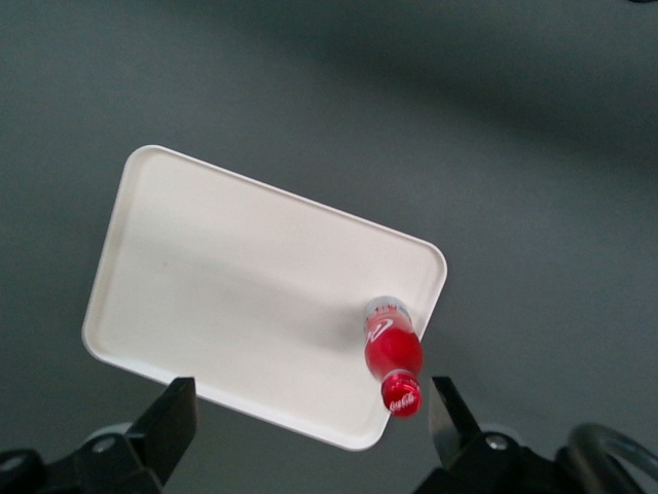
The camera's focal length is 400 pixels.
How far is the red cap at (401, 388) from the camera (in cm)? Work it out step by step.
Real size ≈ 3.0 cm
Edge pixels: (401, 373), (401, 416)
Apparent size = 416 − 373 = 43 px
Distance = focal length × real size / apparent size = 400 × 3.0 / 43 = 27.9 cm
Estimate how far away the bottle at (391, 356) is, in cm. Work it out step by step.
Real size ≈ 4.9 cm
Edge pixels: (365, 356), (422, 356)
Apparent size = 422 − 365 = 57 px
Distance = focal length × real size / apparent size = 400 × 4.9 / 57 = 34.4 cm
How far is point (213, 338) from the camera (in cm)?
47.2
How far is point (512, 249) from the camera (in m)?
0.446
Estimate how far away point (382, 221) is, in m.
0.446
